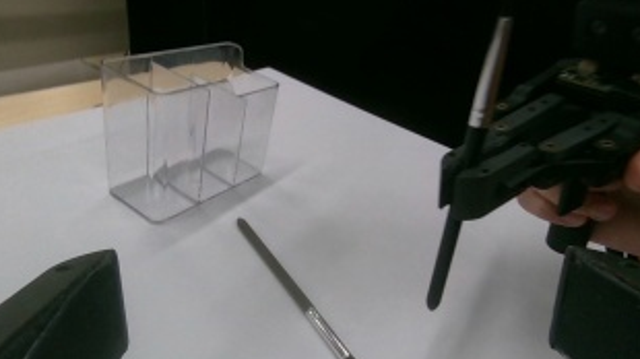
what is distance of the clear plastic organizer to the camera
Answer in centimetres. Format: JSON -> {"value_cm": 30}
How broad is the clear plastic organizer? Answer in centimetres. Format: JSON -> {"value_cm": 13}
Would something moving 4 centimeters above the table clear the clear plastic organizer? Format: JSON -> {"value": false}
